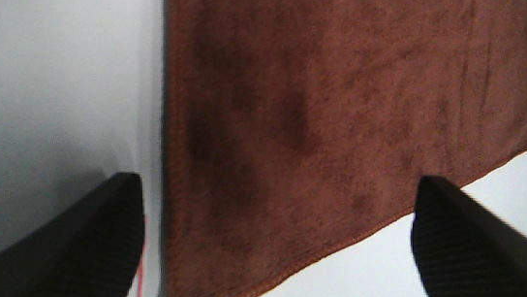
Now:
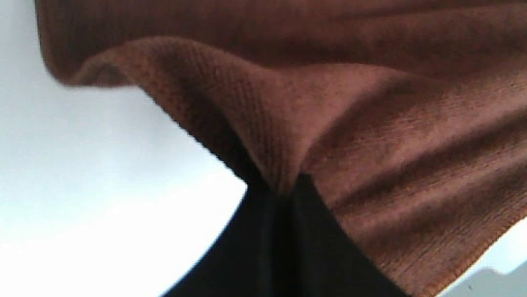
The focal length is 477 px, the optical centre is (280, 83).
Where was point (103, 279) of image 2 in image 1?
out of view
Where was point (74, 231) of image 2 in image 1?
out of view
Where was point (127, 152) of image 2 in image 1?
out of view
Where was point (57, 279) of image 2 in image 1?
out of view
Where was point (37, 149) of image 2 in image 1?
out of view
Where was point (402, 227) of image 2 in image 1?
out of view
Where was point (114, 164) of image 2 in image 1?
out of view
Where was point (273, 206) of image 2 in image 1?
on the gripper
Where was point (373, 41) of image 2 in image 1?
hidden
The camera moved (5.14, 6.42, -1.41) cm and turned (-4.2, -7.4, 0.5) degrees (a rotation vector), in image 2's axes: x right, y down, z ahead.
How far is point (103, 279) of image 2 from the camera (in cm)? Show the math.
In image 1: out of view, so can't triangulate
Depth by eye ≈ 17.8 cm
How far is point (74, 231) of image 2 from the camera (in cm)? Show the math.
In image 1: out of view, so can't triangulate
Depth by eye ≈ 16.8 cm
